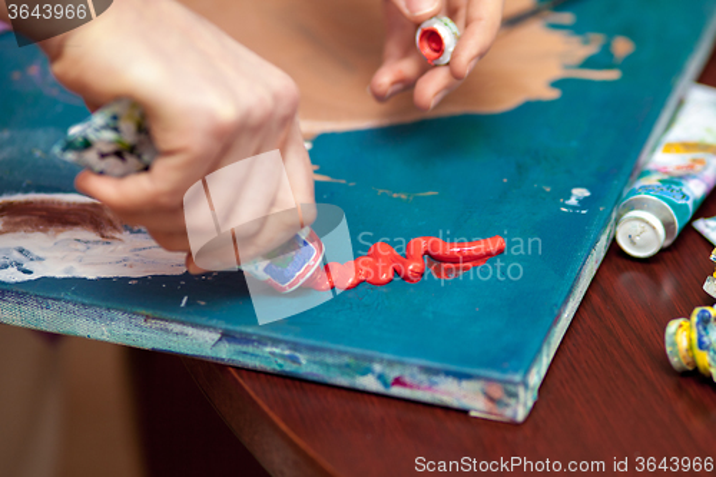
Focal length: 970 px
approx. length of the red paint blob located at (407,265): 95 mm.
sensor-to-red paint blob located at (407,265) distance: 443 mm.
